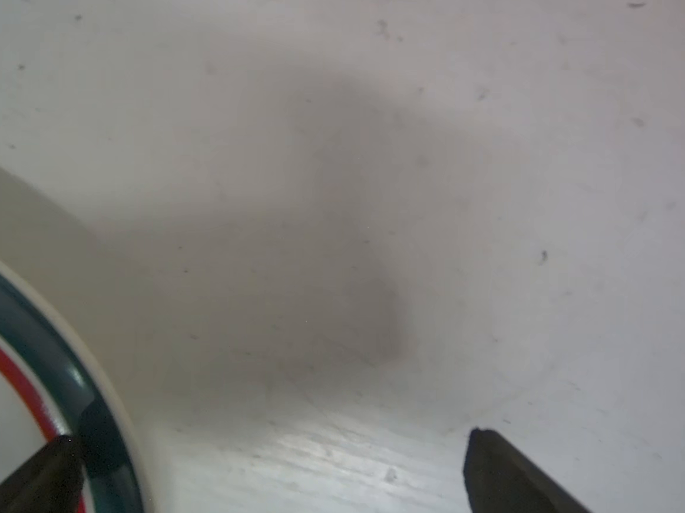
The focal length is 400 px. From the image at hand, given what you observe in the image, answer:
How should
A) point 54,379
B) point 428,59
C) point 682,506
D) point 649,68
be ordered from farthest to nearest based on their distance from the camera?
point 682,506
point 649,68
point 428,59
point 54,379

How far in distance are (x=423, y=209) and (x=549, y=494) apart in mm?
65

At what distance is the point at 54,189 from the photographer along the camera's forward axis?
87mm

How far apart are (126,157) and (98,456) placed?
0.070 metres

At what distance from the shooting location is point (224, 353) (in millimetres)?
106

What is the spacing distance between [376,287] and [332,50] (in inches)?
2.45

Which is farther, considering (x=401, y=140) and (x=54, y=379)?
(x=401, y=140)

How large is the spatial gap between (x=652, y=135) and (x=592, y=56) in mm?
30

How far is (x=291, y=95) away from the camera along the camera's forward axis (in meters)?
0.102

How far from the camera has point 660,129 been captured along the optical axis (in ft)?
0.446

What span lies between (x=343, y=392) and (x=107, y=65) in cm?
10.4

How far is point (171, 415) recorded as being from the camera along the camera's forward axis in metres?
0.104

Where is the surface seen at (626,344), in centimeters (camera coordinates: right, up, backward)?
(8.8, -2.5, -14.4)

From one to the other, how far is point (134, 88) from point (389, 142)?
68 millimetres

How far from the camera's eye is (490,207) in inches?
4.85

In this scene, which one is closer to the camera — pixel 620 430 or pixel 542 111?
pixel 542 111

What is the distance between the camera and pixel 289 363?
112 mm

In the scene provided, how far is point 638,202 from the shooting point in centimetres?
13.8

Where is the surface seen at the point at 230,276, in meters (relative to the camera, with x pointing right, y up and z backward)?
(-0.031, -0.005, -0.104)

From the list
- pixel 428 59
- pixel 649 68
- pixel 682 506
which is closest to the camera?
pixel 428 59

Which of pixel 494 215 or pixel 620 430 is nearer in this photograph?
pixel 494 215

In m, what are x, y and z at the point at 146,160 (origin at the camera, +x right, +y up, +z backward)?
(-0.050, 0.023, -0.093)

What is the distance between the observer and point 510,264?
0.128 metres
